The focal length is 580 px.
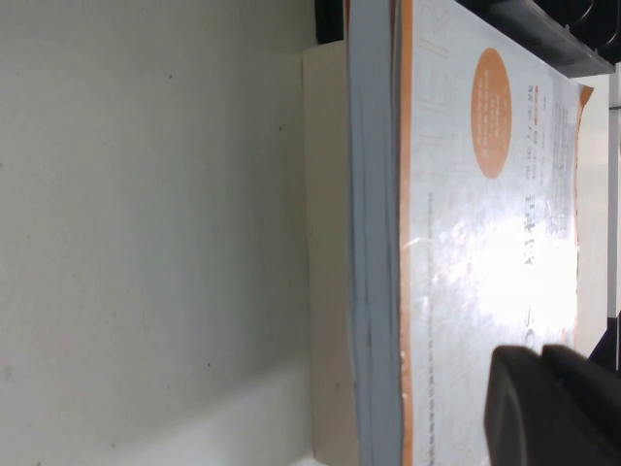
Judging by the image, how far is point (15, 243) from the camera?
0.180 metres

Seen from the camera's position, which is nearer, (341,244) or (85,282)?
(85,282)

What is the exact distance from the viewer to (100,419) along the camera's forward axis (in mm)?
202

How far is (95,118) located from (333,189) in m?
0.119

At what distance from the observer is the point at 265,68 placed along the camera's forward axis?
0.272 metres

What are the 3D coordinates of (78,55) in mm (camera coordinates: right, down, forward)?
(-76, -62, 197)

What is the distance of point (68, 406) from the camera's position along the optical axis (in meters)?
0.193

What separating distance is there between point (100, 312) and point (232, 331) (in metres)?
0.064

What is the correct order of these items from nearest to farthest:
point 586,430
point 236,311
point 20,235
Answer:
point 586,430 < point 20,235 < point 236,311

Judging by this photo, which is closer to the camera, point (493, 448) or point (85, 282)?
point (493, 448)

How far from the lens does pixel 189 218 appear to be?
9.21 inches

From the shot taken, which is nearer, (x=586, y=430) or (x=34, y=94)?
(x=586, y=430)

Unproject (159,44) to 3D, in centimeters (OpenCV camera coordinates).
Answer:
(-5.6, -7.5, 22.5)

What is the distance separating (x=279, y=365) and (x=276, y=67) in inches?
5.54

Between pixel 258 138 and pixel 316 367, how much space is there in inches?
4.55

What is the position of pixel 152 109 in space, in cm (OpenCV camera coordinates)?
(-5.8, -5.0, 22.1)

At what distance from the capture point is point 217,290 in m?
0.245

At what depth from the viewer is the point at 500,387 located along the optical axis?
105 mm

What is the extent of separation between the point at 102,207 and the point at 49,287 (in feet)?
0.107

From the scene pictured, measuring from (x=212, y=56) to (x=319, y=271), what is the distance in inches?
4.31

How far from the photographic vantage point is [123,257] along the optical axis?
0.209 m

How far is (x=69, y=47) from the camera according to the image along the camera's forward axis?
19.5 cm

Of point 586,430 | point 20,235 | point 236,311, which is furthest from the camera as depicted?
point 236,311
